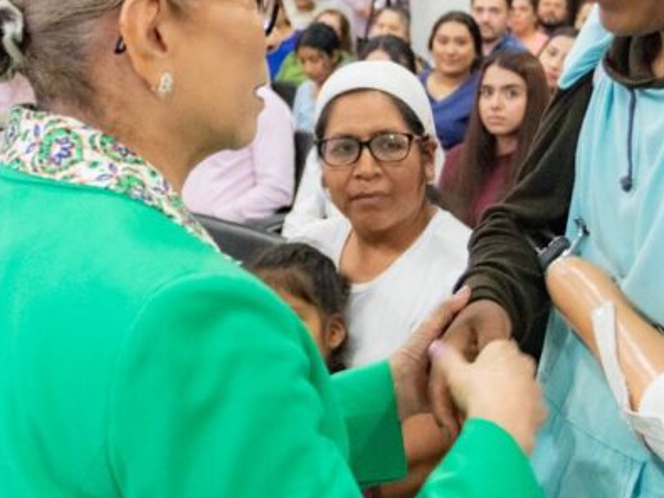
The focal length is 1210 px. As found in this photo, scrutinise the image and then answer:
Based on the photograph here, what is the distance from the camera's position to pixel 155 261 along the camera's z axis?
0.83 m

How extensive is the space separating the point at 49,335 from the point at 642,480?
0.56 meters

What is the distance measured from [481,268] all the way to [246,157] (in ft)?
11.7

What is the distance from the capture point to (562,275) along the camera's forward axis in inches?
45.3

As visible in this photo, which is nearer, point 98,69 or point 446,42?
point 98,69

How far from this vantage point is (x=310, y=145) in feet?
16.4

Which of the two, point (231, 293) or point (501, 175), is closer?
point (231, 293)

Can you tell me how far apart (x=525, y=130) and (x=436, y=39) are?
6.96 ft

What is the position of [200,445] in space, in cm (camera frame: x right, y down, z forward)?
(-9, 13, 80)

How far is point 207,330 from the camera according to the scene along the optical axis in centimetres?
80

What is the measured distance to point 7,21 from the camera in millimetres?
947

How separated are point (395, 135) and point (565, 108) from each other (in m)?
1.25

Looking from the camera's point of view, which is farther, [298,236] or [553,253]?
[298,236]

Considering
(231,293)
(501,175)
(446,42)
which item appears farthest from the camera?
(446,42)

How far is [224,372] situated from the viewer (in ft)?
2.64

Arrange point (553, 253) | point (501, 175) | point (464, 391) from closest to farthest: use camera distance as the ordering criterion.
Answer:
point (464, 391), point (553, 253), point (501, 175)

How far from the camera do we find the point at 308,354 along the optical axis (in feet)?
2.94

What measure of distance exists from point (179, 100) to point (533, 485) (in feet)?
1.36

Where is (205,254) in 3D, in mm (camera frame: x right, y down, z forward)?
(-91, 4, 872)

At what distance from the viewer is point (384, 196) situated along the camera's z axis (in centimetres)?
260

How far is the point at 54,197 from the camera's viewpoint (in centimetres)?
90

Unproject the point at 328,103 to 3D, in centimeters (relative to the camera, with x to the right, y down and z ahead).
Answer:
(-1, -33, 276)

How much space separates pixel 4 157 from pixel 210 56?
185mm
